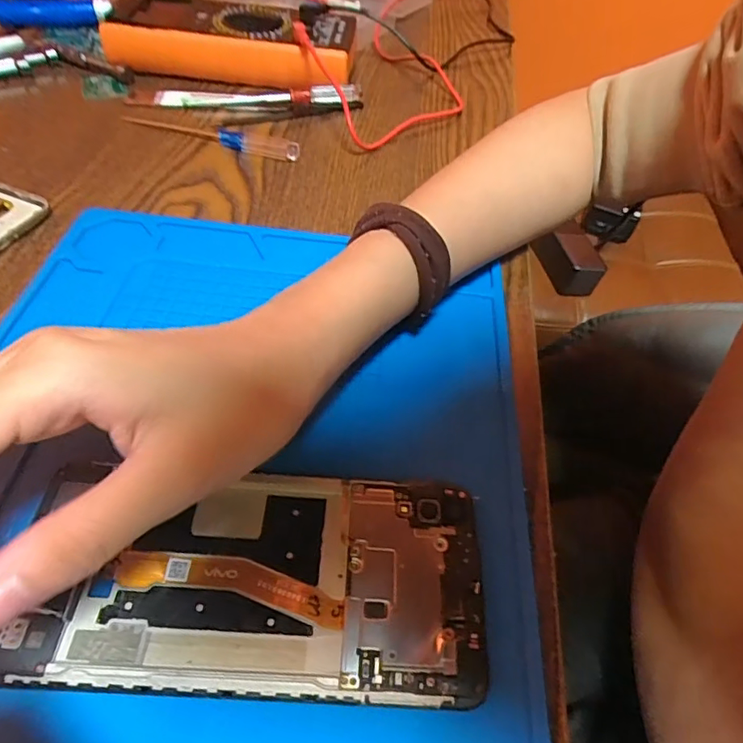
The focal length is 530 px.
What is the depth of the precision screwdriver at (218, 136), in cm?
34.7
